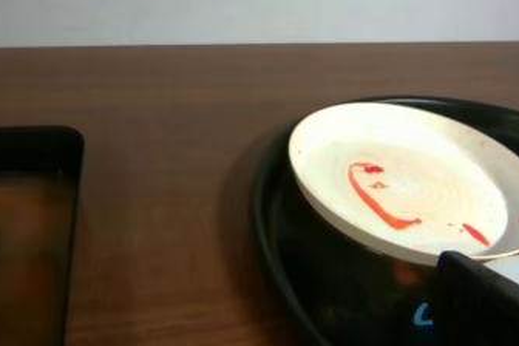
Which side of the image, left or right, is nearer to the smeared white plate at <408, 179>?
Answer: right
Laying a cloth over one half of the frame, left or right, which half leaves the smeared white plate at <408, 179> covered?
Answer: right
